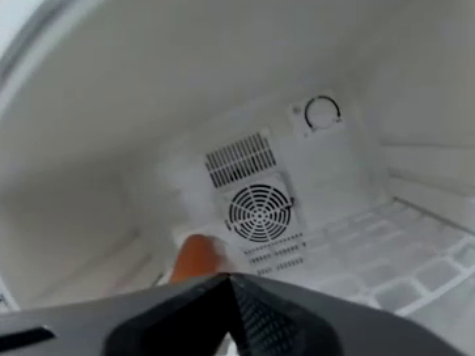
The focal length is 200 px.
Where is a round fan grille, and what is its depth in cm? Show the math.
Location: (261, 213)
Edges: (233, 196), (285, 227)
Apparent size = √((285 − 233)² + (227 − 196)²) = 61 px
Actual size ≈ 7.7 cm
Distance = focal length × actual size / apparent size = 200 × 7.7 / 61 = 25.2 cm
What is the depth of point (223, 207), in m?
0.26
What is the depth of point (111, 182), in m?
0.25
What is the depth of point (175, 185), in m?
0.26
